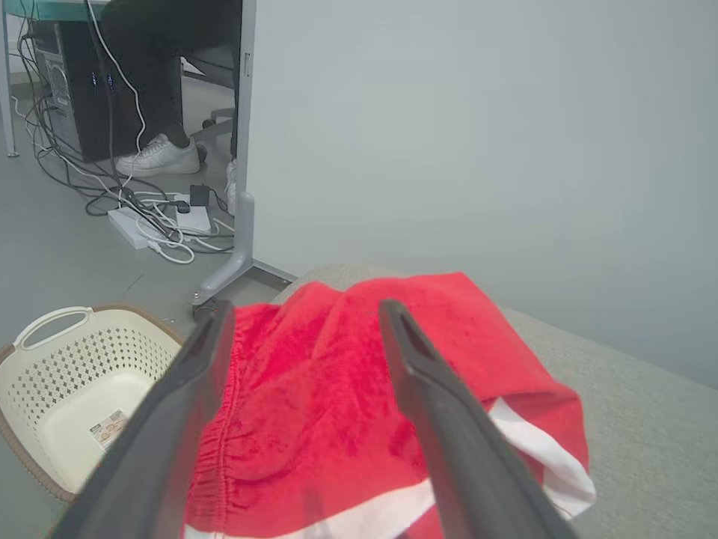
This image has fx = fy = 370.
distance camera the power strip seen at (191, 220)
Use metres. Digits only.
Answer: 1.080
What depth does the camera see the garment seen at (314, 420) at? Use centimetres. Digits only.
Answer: 16.3
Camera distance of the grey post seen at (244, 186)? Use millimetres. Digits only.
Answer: 790
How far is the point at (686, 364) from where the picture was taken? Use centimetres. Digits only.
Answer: 64.4
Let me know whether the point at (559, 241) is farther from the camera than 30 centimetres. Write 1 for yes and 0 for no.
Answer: 1
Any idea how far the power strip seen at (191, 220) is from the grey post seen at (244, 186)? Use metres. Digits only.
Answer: 0.390
